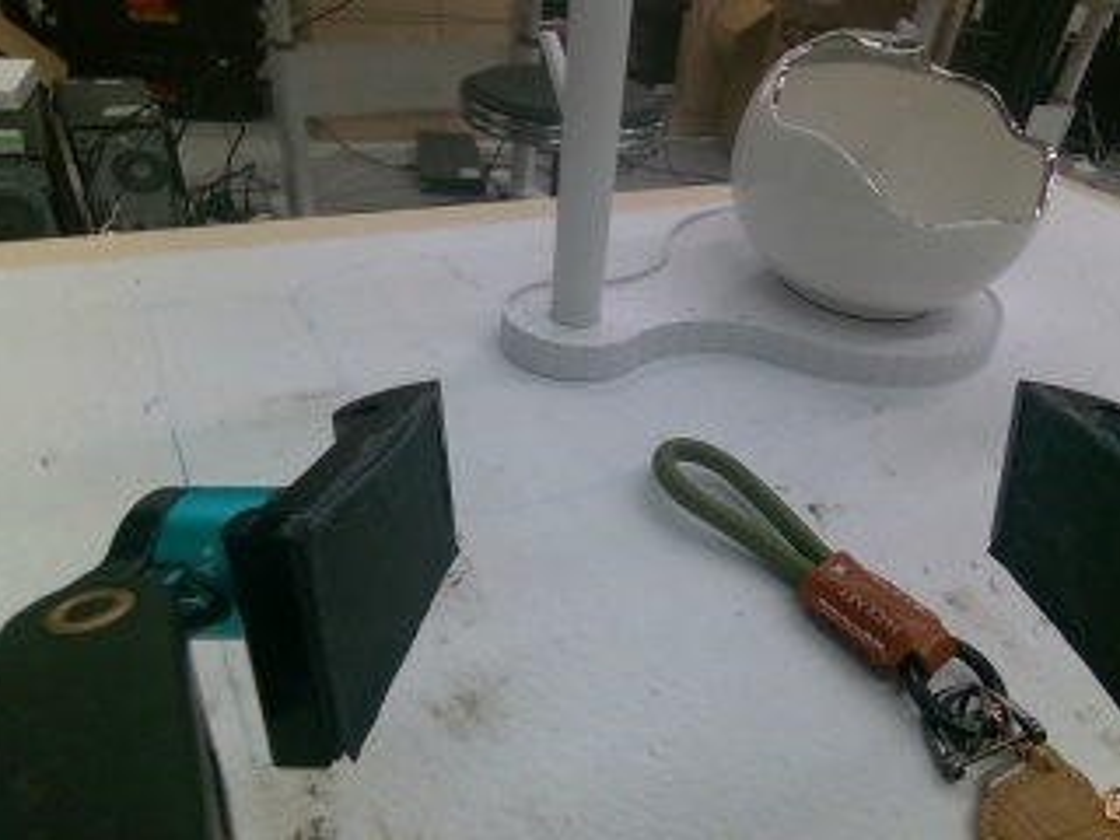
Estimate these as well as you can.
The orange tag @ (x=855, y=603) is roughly two centimetres across.
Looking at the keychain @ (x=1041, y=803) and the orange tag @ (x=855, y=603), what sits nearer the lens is the keychain.
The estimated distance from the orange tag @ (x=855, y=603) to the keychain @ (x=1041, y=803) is six centimetres.
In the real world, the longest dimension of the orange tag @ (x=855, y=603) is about four centimetres.
